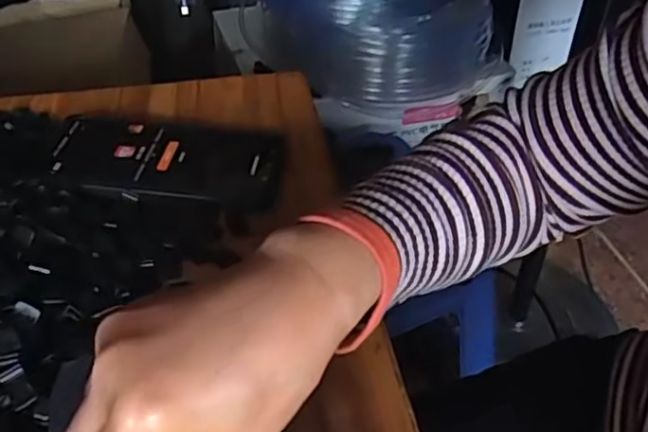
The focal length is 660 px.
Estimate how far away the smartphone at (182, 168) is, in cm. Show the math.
Edges: (54, 149), (283, 177)
Physical span across the line of sight: about 16.3 cm
Span in pixels = sqrt((283 - 54)^2 + (177 - 149)^2) = 231 px
Distance from the camera = focal length * physical span / span in pixels = 660 * 16.3 / 231 = 46.6 cm
